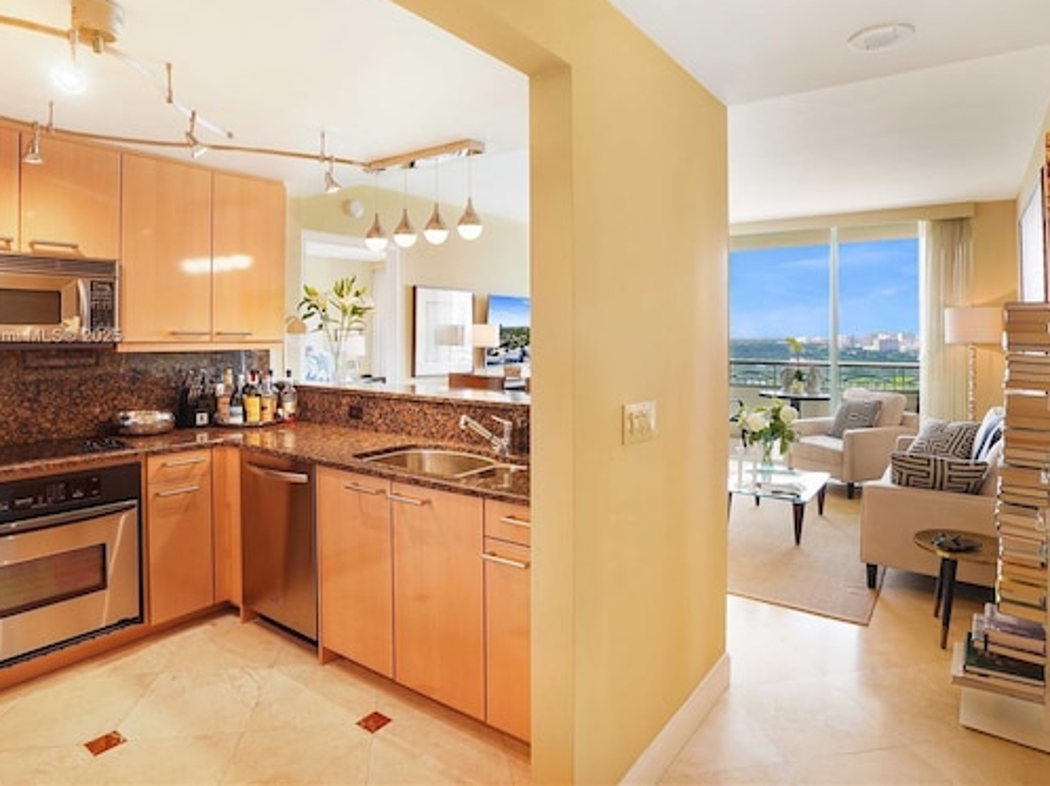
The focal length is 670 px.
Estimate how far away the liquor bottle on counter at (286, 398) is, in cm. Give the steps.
Edges: (286, 368), (288, 421)
Actual size: about 30.1 cm
Size in the image = sqrt((288 - 286)^2 + (421 - 368)^2) = 53 px
Depth = focal length * actual size / size in the image = 670 * 30.1 / 53 = 380.5 cm
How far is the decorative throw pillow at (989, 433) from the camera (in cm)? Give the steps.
Edges: (996, 406), (981, 461)
Actual size: about 34.4 cm
Size in the image = sqrt((996 - 981)^2 + (461 - 406)^2) = 57 px
Depth = focal length * actual size / size in the image = 670 * 34.4 / 57 = 404.4 cm
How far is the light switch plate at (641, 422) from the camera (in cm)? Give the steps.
Edges: (638, 402), (638, 443)
Actual size: about 12.7 cm
Size in the image = 443 - 402 = 41 px
Depth = focal length * actual size / size in the image = 670 * 12.7 / 41 = 207.5 cm
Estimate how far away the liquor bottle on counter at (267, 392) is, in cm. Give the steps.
Edges: (267, 368), (270, 422)
Actual size: about 30.3 cm
Size in the image = sqrt((270 - 267)^2 + (422 - 368)^2) = 54 px
Depth = focal length * actual size / size in the image = 670 * 30.3 / 54 = 375.9 cm
